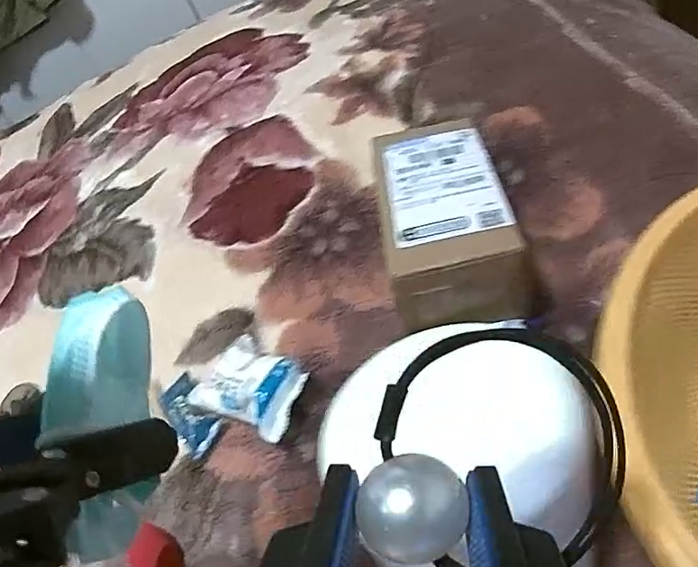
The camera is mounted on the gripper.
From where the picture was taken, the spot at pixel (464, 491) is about 109 millimetres away.
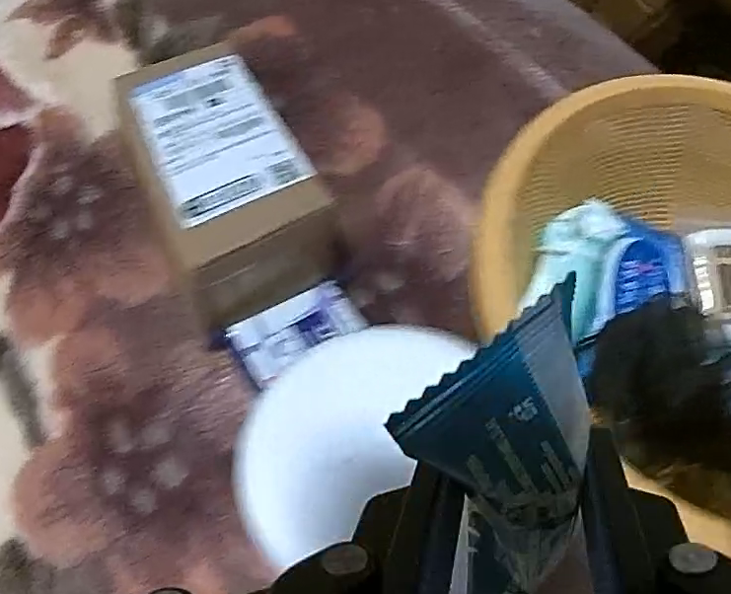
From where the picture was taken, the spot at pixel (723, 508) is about 260 millimetres away.
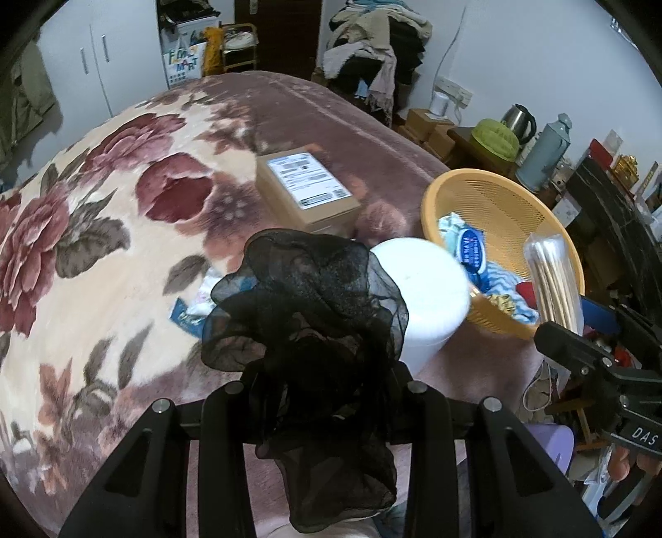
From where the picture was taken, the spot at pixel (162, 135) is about 511 millimetres away.
